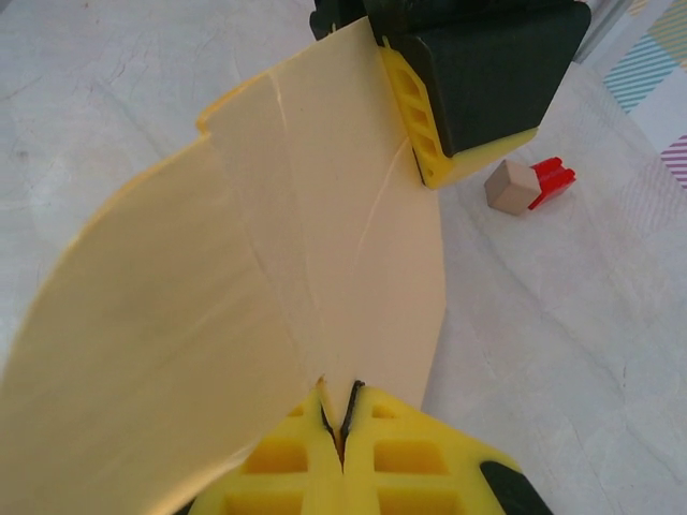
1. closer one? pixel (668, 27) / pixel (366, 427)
pixel (366, 427)
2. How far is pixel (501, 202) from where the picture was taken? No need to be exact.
14in
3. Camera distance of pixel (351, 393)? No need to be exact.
3in
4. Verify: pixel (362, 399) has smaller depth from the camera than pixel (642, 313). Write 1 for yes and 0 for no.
1
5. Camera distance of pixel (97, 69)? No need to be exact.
12in
